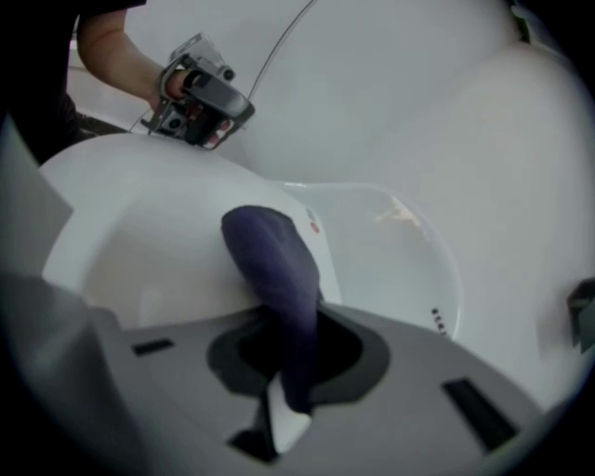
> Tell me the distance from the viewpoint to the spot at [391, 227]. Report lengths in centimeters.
About 24.1 centimeters.
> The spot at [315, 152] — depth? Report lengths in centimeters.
I'd estimate 68.0 centimeters.
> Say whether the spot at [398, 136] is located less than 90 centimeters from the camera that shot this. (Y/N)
Y
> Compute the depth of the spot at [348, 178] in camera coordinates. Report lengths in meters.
Roughly 0.727 meters.
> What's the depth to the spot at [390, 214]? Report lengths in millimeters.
The depth is 248 millimeters.
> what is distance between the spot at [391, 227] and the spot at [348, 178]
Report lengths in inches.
The distance is about 22.9 inches.
